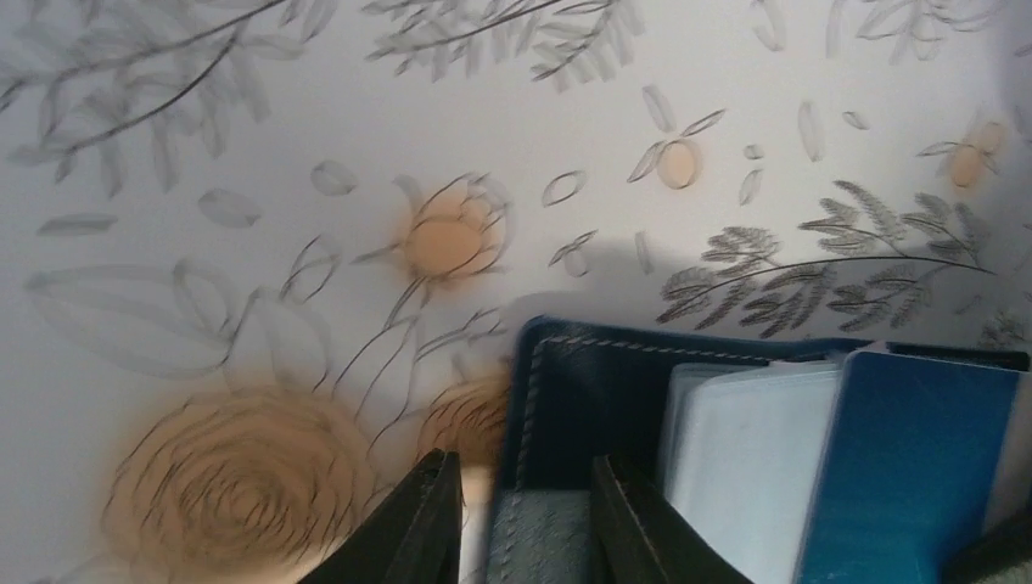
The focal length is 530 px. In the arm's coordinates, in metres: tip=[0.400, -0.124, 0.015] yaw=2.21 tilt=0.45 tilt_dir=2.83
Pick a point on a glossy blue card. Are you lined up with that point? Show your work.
Glossy blue card: pixel (913, 475)
Spot straight below the gripper: (521, 471)
Gap right in the picture: about 0.084 m
Gap up in the picture: about -0.010 m
Picture right, in the arm's axes = (cos(yaw), sin(yaw)) = (cos(2.21), sin(2.21)) = (-0.597, 0.803)
Picture up, in the arm's axes = (-sin(yaw), cos(yaw)) = (-0.803, -0.597)
Move = gap right * picture right + gap up * picture up = 0.084 * (-0.597, 0.803) + (-0.010) * (-0.803, -0.597) = (-0.042, 0.073) m
New position = tip + move = (0.400, -0.124) + (-0.042, 0.073) = (0.358, -0.051) m
Distance to move = sqrt((-0.042)^2 + 0.073^2) = 0.084 m
Lined up (within 0.02 m)? 0.084 >= 0.02, so no
